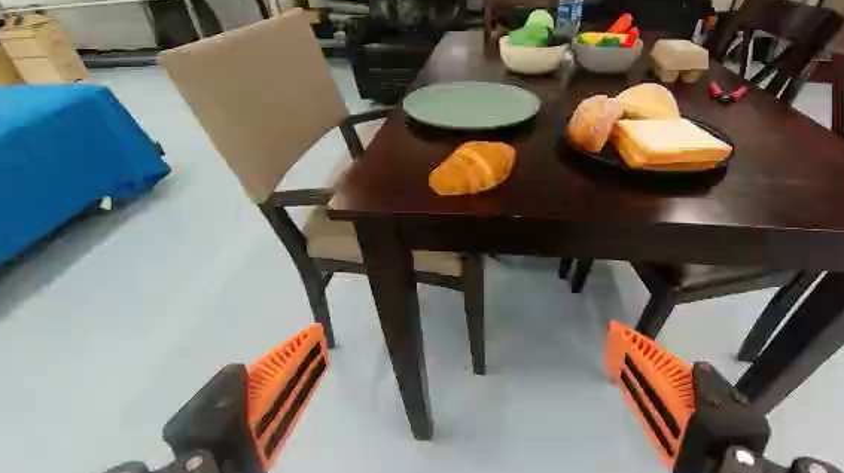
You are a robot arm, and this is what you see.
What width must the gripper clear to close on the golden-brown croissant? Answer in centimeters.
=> 6.8 centimetres.
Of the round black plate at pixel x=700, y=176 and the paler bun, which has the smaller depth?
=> The round black plate.
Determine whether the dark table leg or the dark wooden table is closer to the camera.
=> The dark wooden table.
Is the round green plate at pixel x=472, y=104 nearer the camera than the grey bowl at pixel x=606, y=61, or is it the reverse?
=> The round green plate.
